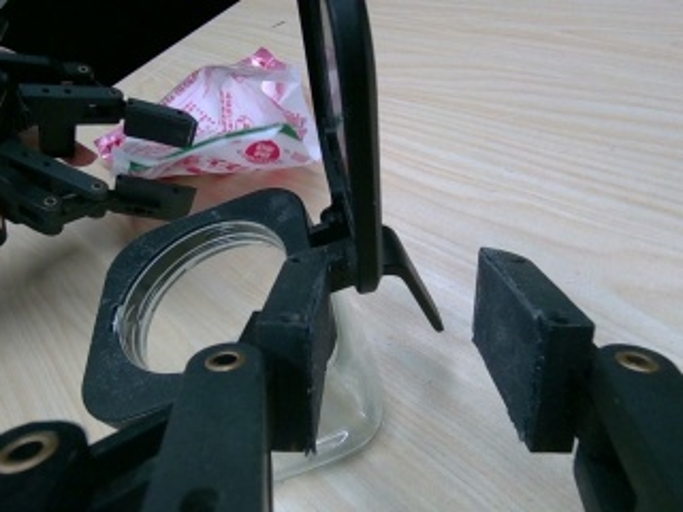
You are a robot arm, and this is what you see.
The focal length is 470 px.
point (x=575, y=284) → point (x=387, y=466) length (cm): 11.0
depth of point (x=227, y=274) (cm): 26.4
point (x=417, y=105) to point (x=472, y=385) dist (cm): 20.1
